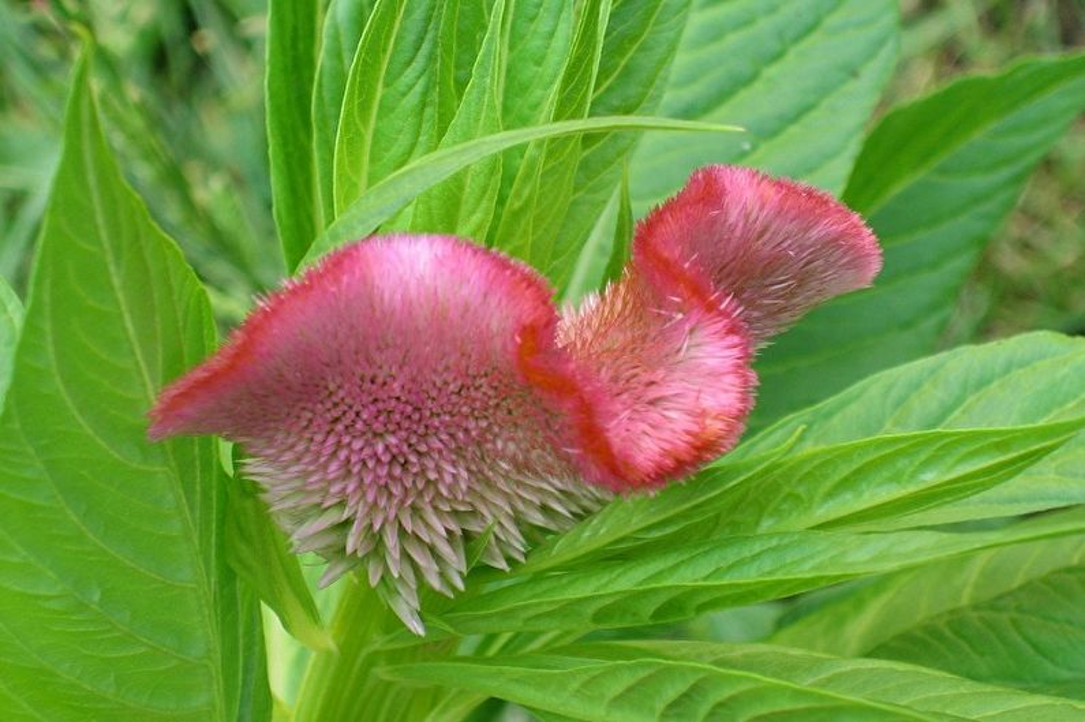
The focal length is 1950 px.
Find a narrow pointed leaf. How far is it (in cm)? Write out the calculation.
Pixel: (463, 157)
Edges: (307, 255), (733, 128)
Size in the image = √((733 − 307)² + (255 − 128)²) = 445 px
True size ≈ 5.2 cm
Distance = focal length × true size ÷ size in the image = 1950 × 5.2 ÷ 445 = 22.8 cm
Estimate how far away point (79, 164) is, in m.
0.205
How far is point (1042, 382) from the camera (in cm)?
29.2
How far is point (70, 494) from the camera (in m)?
0.235
